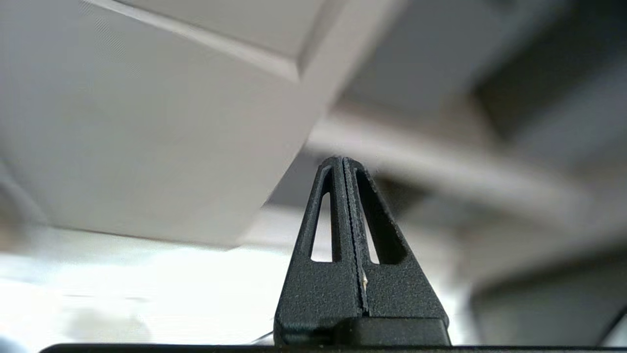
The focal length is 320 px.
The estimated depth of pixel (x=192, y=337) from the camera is 65 cm.
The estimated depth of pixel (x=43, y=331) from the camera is 58 cm.
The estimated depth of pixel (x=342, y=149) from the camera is 49 cm.
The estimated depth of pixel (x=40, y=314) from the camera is 59 cm.
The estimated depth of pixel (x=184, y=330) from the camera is 66 cm.
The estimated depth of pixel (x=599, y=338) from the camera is 70 cm.
